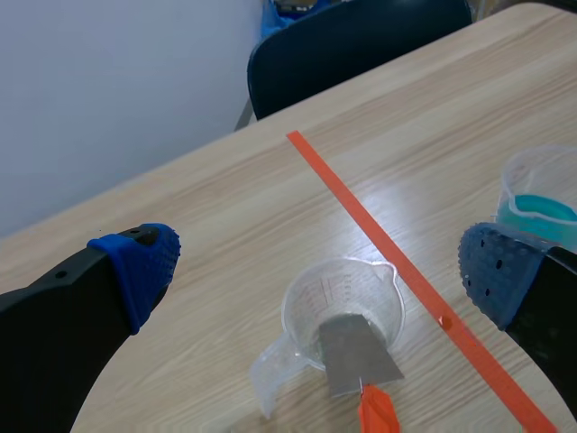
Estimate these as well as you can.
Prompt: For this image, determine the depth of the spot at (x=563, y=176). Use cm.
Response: 34.0 cm

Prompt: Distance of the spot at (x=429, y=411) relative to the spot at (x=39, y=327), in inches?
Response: 12.2 in

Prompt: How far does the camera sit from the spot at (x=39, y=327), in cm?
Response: 6.7 cm

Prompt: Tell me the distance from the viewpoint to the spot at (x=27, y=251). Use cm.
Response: 49.9 cm

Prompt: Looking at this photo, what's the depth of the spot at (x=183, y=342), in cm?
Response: 37.1 cm

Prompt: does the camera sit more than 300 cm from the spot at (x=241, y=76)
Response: No

